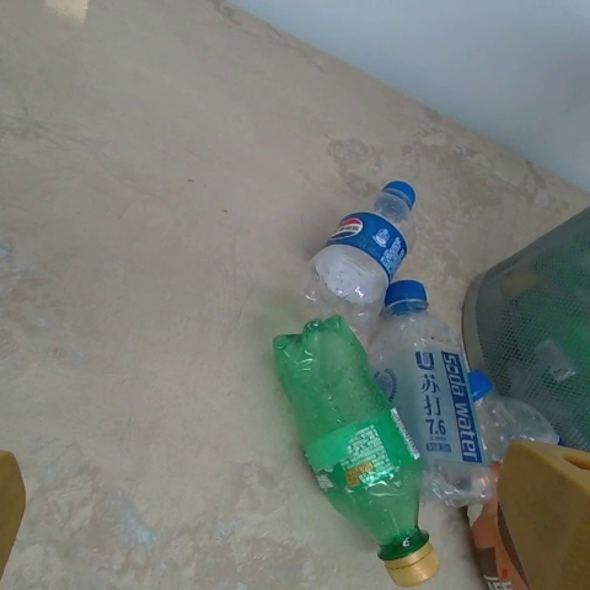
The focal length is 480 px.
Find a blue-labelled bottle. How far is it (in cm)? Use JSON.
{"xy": [353, 269], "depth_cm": 32.9}
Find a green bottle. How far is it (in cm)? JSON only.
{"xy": [361, 455], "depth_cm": 26.8}
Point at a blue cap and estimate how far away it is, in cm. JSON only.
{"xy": [402, 189], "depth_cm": 40.4}
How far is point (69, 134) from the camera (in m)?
0.338
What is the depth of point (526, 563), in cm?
8.5
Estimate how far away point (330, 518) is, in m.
0.305
